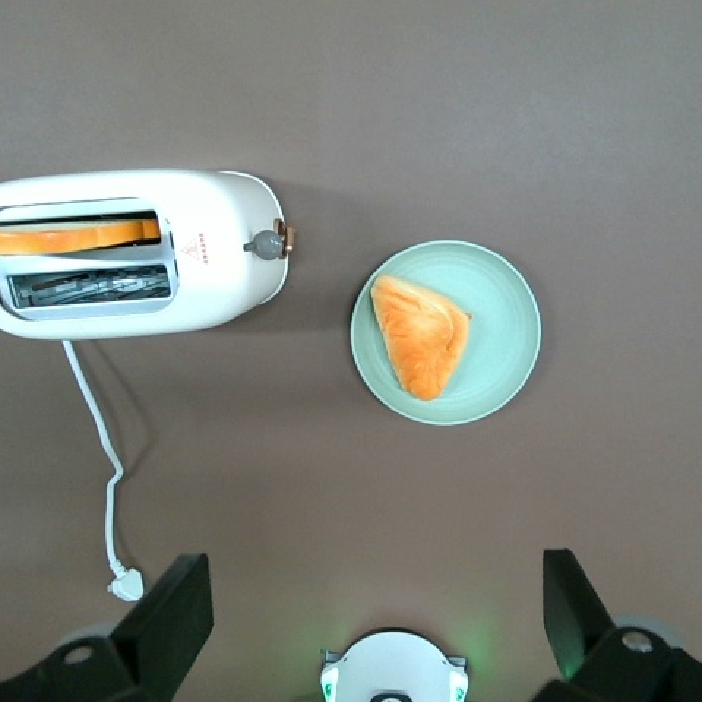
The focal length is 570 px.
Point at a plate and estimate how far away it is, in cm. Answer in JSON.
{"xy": [464, 271], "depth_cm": 59.3}
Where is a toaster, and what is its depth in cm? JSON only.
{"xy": [211, 262], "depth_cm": 43.9}
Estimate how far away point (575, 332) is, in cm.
61.5
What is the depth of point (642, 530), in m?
0.675
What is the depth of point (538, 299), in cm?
60.6
